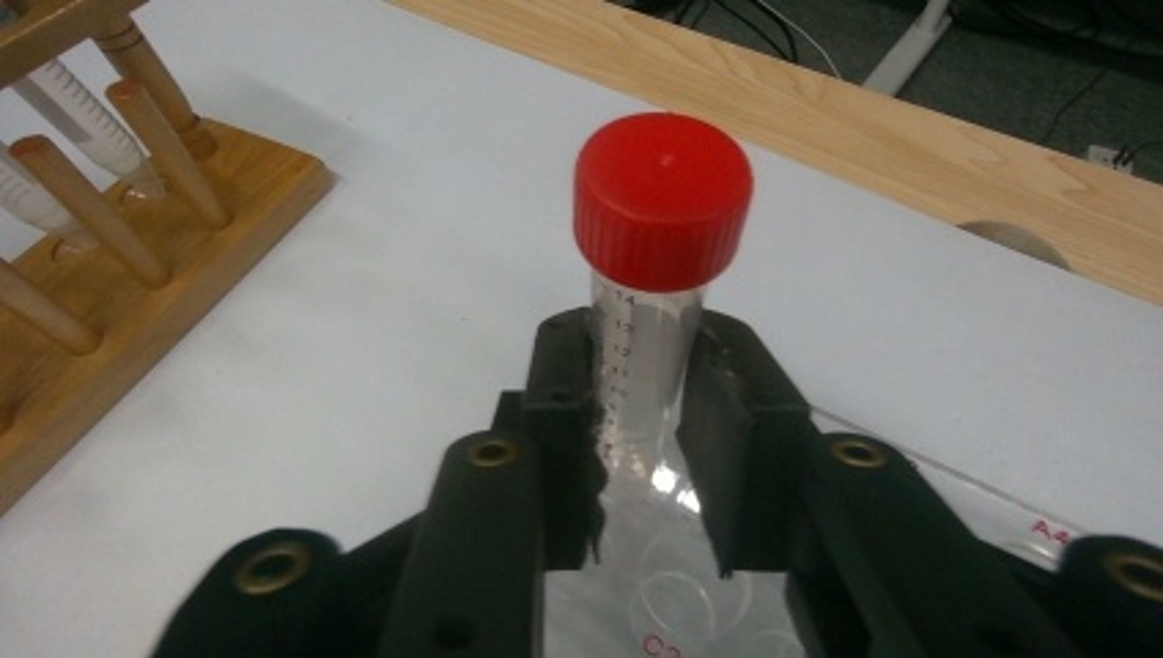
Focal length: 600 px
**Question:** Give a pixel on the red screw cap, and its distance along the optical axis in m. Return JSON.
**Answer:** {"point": [665, 201], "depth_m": 0.057}

